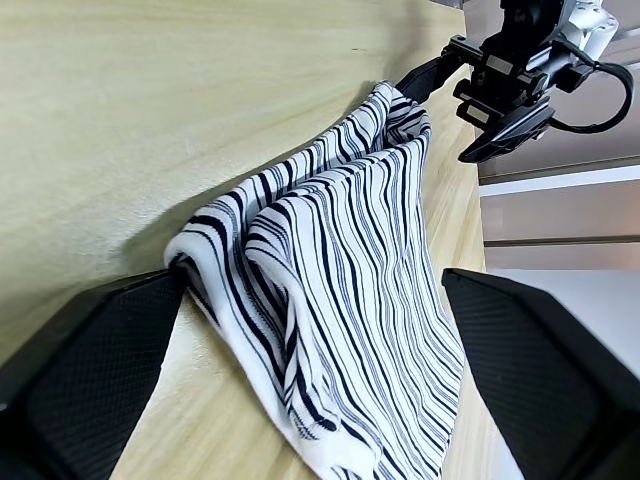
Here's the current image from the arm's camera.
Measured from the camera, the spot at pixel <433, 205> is 0.348 m away.
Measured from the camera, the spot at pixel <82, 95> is 0.075 m away.
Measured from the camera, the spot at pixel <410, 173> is 0.225 m away.
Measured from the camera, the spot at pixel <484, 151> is 0.238 m away.
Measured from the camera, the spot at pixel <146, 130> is 0.089 m away.
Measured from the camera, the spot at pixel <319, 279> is 0.142 m away.
